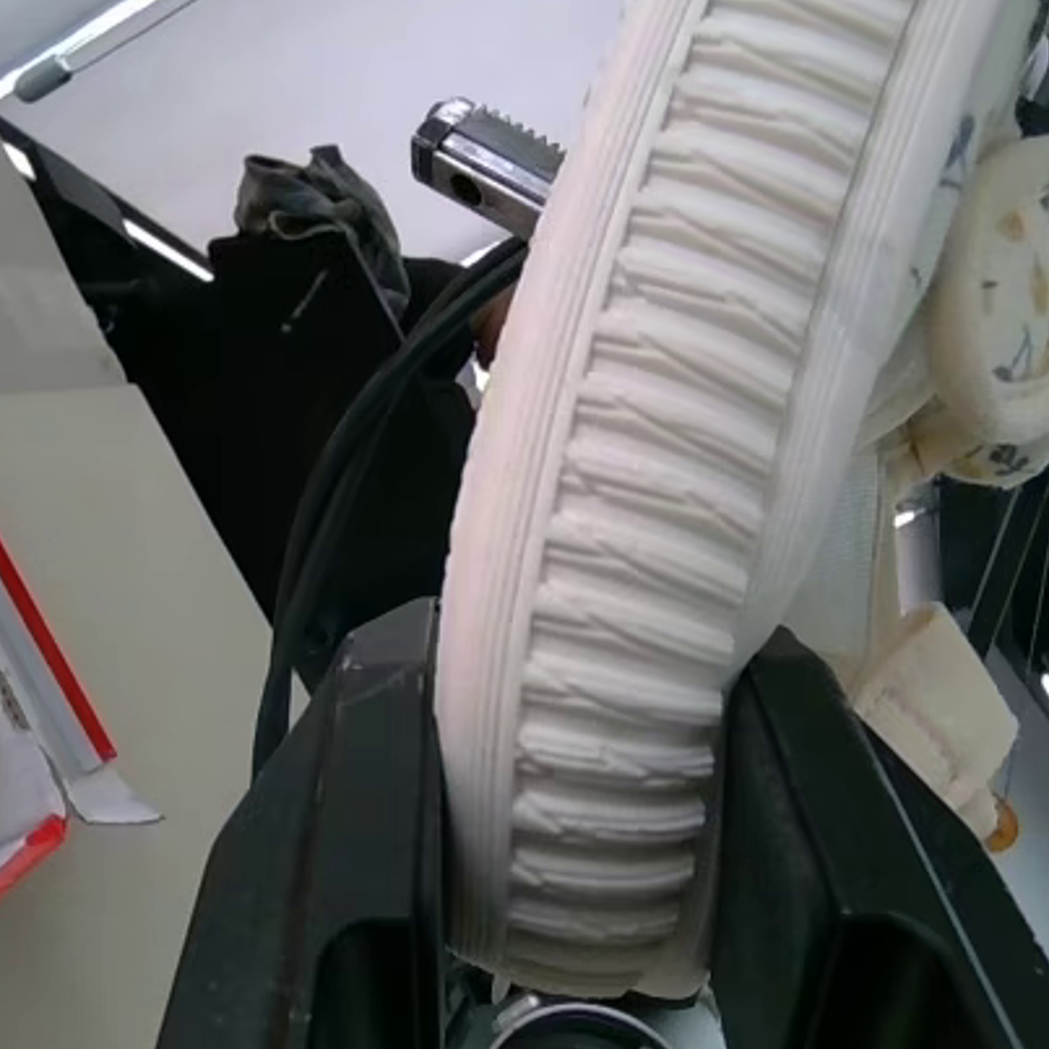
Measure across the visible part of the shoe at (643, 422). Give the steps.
Actual span ≈ 2.5 cm
Edge pixels: (496, 370), (837, 491)
Span in the image = √((837 - 496)² + (491 - 370)²) = 362 px
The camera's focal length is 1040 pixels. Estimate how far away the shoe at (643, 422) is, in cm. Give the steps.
Depth = focal length × actual span / span in the image = 1040 × 2.5 / 362 = 7.2 cm
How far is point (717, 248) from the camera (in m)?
0.068
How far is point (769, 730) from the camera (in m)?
0.069
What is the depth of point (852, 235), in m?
0.070
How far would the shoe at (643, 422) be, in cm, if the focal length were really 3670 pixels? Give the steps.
Depth = focal length × actual span / span in the image = 3670 × 2.5 / 362 = 25.3 cm
